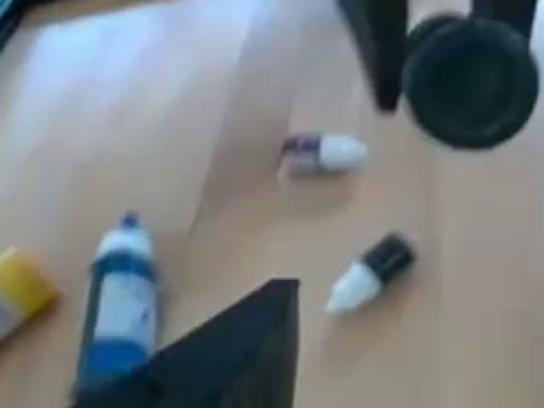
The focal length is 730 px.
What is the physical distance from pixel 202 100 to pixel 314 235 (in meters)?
0.168

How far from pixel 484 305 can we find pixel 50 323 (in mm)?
233

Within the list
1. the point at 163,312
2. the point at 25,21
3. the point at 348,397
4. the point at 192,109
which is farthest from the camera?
the point at 25,21

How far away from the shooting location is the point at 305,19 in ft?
1.779

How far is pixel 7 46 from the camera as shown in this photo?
2.224ft

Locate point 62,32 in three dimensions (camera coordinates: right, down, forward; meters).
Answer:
(-0.182, -0.151, 0.660)

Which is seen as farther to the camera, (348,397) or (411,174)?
(411,174)

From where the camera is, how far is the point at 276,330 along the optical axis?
0.289ft

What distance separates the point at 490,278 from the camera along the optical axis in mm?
332

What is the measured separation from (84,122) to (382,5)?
0.444m

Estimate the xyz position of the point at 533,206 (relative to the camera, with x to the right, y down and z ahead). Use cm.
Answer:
(13.0, 0.1, 35.1)

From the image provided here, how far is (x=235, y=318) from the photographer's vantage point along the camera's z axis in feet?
0.295

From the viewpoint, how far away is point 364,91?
1.509 feet

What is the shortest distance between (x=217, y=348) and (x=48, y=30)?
64.5 cm

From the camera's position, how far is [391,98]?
0.424 feet

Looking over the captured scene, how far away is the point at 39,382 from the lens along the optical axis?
1.270ft

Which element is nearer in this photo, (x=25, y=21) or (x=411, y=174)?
(x=411, y=174)

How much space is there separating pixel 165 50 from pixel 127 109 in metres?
0.068

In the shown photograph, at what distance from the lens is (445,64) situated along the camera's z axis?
0.346ft

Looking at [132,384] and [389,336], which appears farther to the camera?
[389,336]

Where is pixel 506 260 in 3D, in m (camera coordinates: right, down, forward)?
(0.111, 0.027, 0.335)

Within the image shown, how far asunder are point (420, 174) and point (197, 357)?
32.9 cm

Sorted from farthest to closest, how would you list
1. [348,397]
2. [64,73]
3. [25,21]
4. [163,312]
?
1. [25,21]
2. [64,73]
3. [163,312]
4. [348,397]
